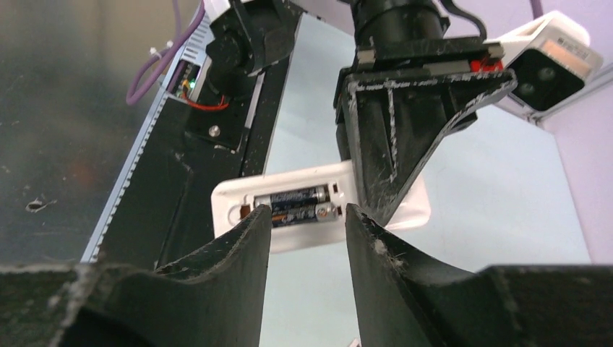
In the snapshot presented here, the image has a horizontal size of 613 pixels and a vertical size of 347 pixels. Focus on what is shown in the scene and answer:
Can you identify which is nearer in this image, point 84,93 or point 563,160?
point 84,93

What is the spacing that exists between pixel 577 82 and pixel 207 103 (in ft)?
1.270

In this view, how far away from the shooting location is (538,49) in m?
0.187

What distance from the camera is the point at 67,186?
326mm

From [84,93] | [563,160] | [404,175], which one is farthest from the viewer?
[563,160]

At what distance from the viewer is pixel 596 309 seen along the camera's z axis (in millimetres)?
32

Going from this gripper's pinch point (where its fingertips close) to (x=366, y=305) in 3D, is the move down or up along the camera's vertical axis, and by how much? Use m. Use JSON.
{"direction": "down", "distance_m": 0.023}

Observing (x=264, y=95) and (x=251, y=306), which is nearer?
(x=251, y=306)

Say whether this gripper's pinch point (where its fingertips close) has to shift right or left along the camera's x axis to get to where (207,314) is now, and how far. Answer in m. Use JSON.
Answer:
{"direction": "left", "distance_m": 0.018}

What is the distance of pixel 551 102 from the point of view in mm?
209

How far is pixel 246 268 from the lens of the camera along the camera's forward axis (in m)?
0.089

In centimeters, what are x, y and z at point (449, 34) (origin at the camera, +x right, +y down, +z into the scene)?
(30.8, -30.7, 67.4)

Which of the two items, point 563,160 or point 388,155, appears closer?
point 388,155

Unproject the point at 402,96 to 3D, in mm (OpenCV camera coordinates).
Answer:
(54, -46, 181)

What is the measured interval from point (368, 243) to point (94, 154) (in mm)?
367

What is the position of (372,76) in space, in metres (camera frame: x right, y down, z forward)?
(0.036, -0.055, 0.174)

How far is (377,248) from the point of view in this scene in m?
0.089

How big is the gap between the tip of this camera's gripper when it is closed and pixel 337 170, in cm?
4.9

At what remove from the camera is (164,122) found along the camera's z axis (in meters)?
0.395

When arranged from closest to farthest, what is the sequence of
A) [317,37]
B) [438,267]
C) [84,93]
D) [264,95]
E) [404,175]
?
[438,267]
[404,175]
[84,93]
[264,95]
[317,37]

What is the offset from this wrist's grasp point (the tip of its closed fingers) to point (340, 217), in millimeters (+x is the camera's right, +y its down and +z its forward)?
(19, 8, 33)

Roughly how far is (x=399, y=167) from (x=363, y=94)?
46 millimetres

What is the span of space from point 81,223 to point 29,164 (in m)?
0.082

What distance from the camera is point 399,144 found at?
0.586 feet

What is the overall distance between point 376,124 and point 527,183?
0.641 metres

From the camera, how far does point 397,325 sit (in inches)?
2.52

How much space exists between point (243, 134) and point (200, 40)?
0.170 meters
